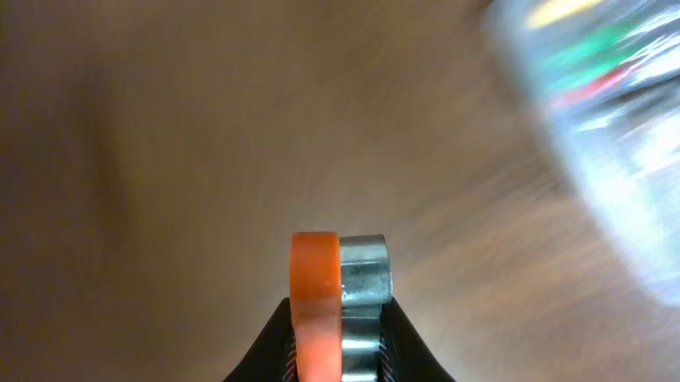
- the surface at column 577, row 354 depth value: 30.3 cm.
- the surface at column 335, row 359 depth value: 7.7 cm.
- the surface at column 194, row 94 depth value: 26.4 cm.
- the surface at column 338, row 35 depth value: 23.7 cm.
- the surface at column 490, row 152 depth value: 25.1 cm.
